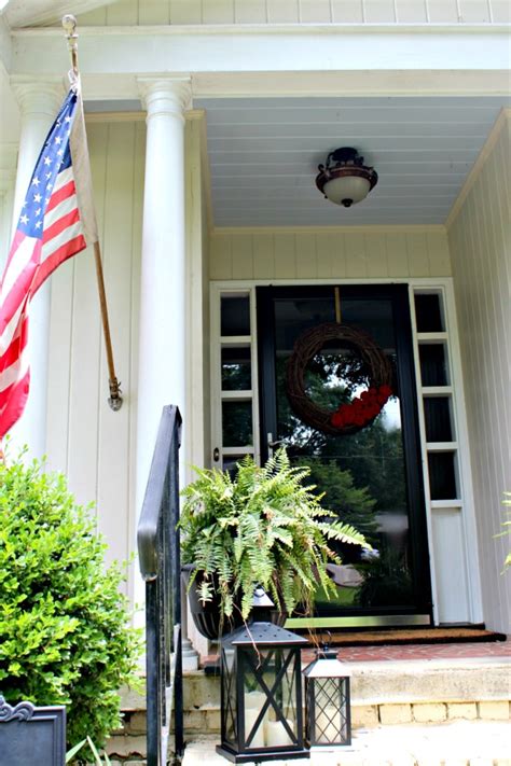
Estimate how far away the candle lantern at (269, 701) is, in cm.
199.4
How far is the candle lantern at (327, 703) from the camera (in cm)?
215.6
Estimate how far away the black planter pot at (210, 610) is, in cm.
234.4
